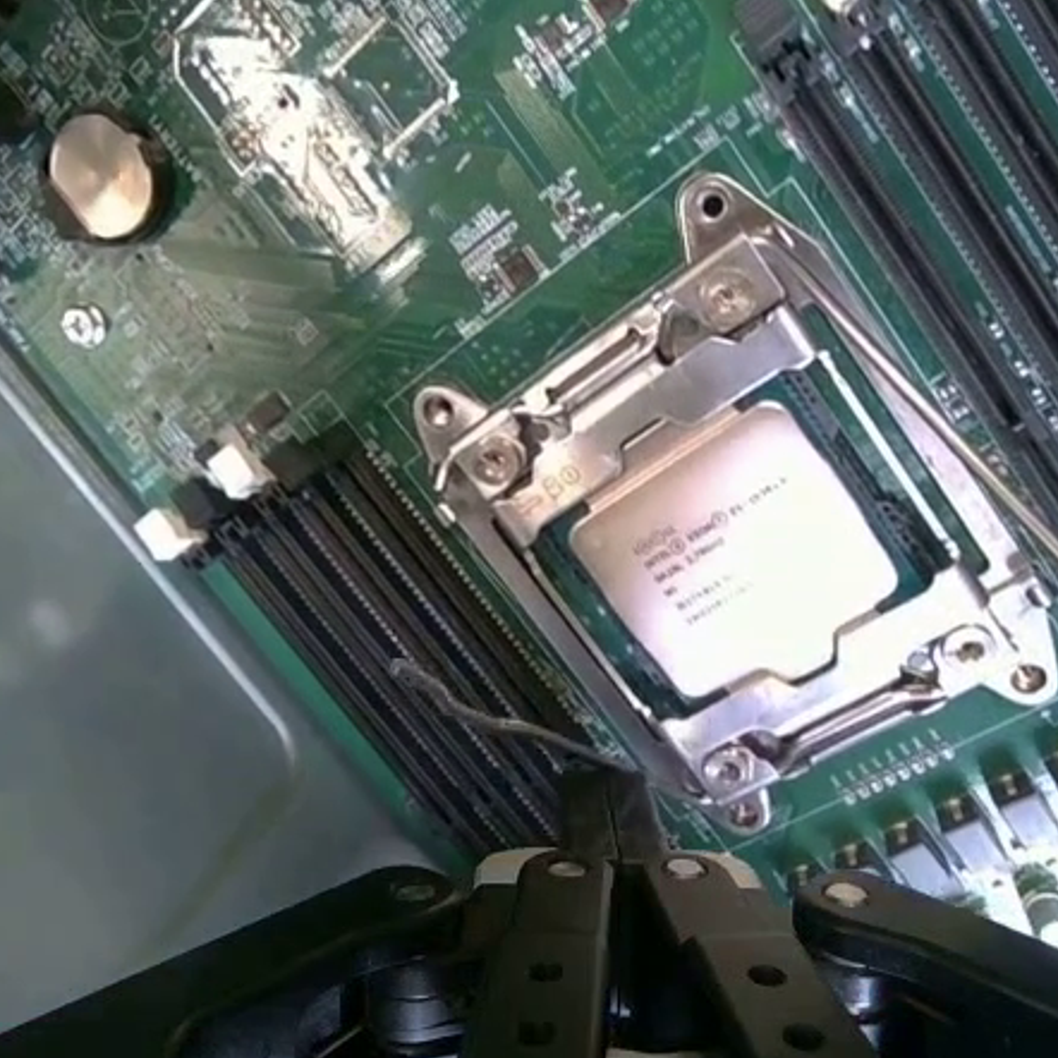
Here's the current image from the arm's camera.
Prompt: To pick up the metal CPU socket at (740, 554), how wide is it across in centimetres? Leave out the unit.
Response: 4.2

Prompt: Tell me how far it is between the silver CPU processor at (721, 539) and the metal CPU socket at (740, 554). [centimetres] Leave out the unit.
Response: 0.4

